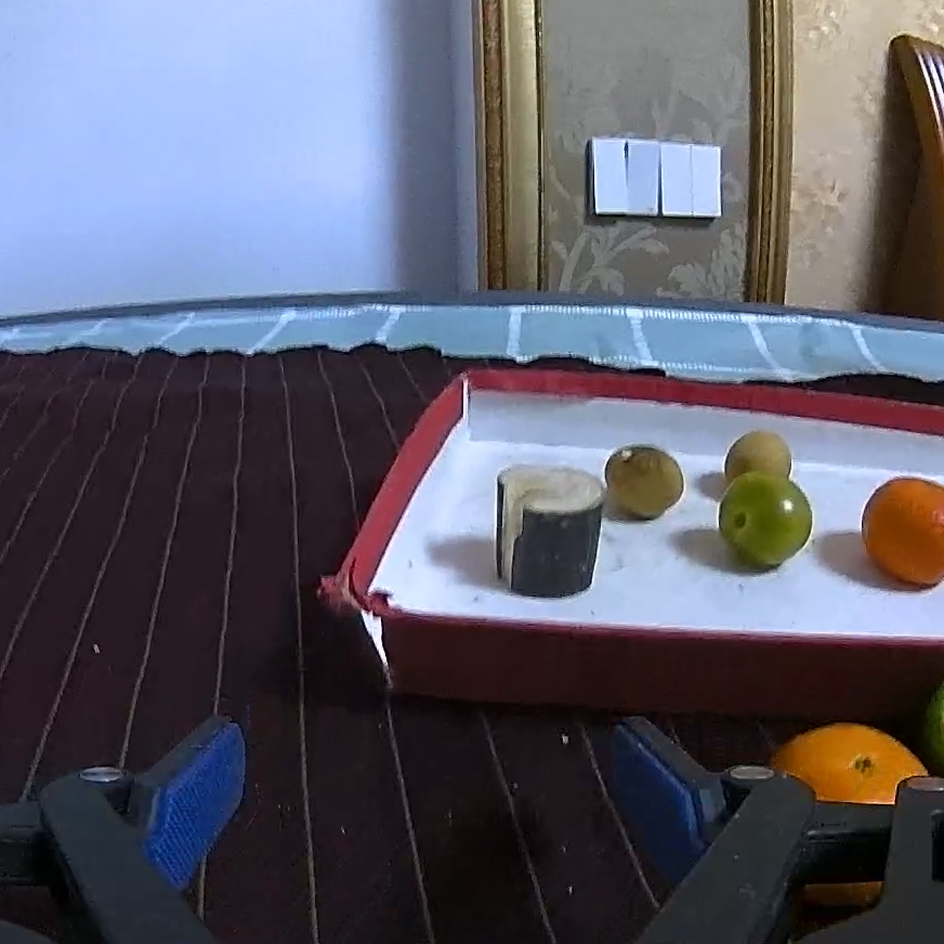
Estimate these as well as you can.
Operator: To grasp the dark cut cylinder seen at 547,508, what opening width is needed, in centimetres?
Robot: 3.2 centimetres.
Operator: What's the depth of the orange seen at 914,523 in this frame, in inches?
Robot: 9.7 inches.
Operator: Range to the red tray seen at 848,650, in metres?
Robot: 0.184 metres.
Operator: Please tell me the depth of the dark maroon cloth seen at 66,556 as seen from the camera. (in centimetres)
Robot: 29.7 centimetres.
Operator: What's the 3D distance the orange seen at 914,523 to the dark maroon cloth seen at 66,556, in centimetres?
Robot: 31.6 centimetres.
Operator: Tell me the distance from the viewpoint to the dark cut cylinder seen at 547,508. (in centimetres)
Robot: 24.7 centimetres.
